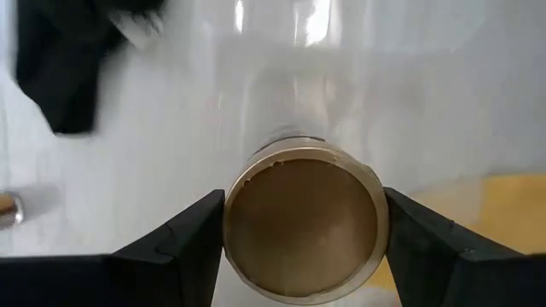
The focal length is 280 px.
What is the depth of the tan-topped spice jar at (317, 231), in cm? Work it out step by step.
Real span ≈ 5.7 cm
Opposite edges: (236, 182), (375, 267)
Span in pixels = √((375 − 236)² + (267 − 182)²) = 163 px
Depth = focal length × real span / span in pixels = 280 × 5.7 / 163 = 9.8 cm
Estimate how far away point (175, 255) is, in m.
0.06
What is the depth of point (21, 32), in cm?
26.1
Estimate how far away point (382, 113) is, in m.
0.28
